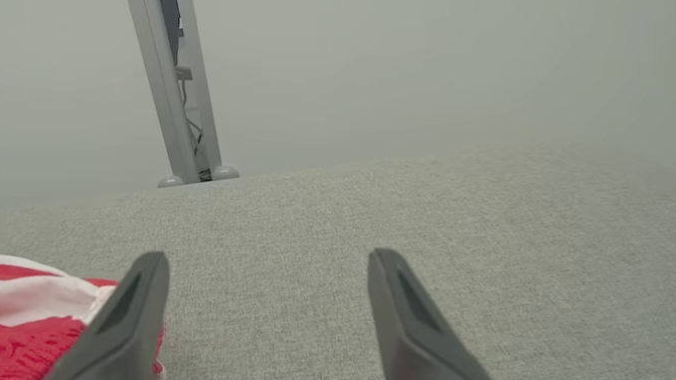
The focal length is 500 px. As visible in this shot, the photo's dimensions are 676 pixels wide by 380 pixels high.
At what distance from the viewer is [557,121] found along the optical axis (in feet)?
2.45

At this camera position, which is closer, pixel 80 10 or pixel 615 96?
pixel 80 10

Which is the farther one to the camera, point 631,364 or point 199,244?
point 199,244

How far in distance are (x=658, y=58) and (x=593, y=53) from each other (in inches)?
3.70

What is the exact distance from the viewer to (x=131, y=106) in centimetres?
61.5

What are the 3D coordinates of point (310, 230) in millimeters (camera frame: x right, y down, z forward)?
(-17, 25, 299)

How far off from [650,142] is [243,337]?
761 millimetres

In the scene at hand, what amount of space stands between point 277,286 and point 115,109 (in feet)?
1.54

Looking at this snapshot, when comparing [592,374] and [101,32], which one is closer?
[592,374]

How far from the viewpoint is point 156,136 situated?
0.64m

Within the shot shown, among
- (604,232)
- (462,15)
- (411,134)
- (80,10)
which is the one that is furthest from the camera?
(411,134)

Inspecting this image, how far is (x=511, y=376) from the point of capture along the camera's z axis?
198mm

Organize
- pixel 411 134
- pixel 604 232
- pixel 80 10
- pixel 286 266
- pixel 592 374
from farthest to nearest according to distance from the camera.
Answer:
pixel 411 134 → pixel 80 10 → pixel 604 232 → pixel 286 266 → pixel 592 374

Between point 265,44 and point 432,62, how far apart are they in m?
0.21

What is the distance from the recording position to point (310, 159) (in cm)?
70.6

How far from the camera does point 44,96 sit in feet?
1.91

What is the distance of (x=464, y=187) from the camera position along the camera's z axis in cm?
34.7

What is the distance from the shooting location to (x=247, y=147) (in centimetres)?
68.4

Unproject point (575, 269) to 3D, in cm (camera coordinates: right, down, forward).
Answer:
(11.5, 4.0, 26.0)

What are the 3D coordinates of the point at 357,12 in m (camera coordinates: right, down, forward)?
(0.021, -0.214, 0.624)

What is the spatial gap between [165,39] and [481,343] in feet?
1.74

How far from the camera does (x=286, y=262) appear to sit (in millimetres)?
268

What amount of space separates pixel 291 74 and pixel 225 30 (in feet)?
0.32
